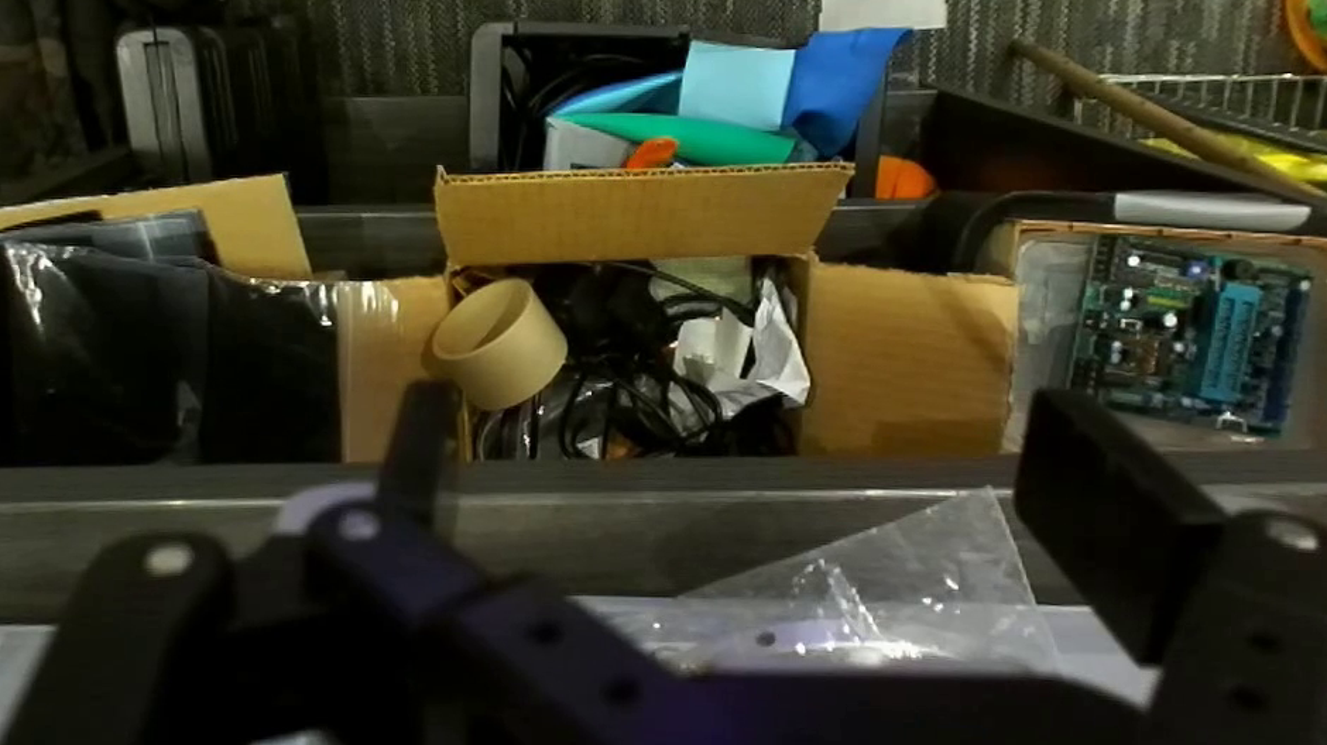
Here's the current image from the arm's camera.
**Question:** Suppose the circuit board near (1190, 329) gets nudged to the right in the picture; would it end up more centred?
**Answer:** no

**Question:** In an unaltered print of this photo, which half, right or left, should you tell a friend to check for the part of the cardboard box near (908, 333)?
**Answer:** right

